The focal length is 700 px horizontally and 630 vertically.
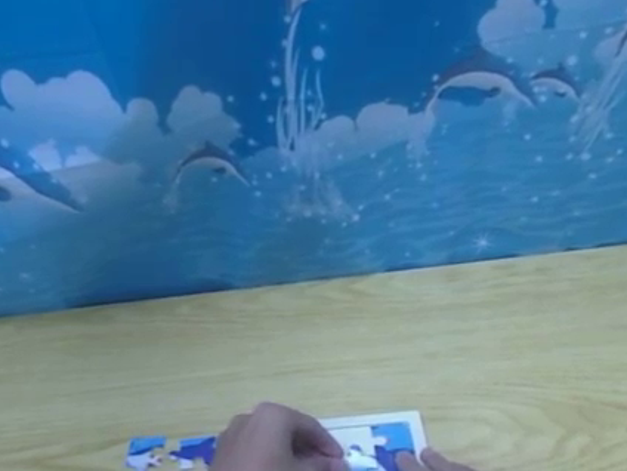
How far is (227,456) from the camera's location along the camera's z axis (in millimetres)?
444

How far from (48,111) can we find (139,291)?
0.237m

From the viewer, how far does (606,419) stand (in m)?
0.539

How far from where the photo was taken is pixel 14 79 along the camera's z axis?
1.677ft

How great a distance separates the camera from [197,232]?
65.0cm

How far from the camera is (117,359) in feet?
2.059

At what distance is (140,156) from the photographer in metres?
0.559

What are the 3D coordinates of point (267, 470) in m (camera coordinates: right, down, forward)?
(-0.029, 0.167, 0.434)

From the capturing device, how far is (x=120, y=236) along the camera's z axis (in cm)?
62.4

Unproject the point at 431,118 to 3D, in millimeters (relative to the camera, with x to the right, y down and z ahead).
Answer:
(90, -99, 591)

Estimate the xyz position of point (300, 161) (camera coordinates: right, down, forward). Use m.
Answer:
(-0.013, -0.065, 0.582)

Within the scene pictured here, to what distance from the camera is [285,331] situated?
64.1 cm

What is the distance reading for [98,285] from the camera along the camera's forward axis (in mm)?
675
